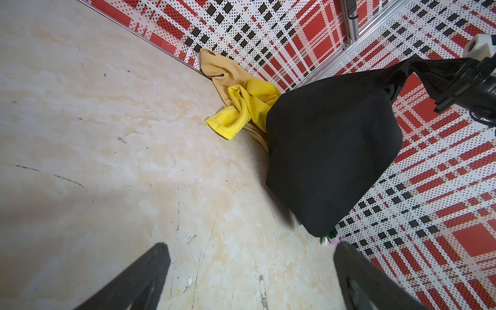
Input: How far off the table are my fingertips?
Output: The tips are 14.3 cm up.
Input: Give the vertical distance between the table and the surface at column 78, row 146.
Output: Its height is 0.0 cm.
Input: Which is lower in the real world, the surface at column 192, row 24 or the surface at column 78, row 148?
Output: It's the surface at column 78, row 148.
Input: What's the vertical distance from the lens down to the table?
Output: It's 21.2 cm up.
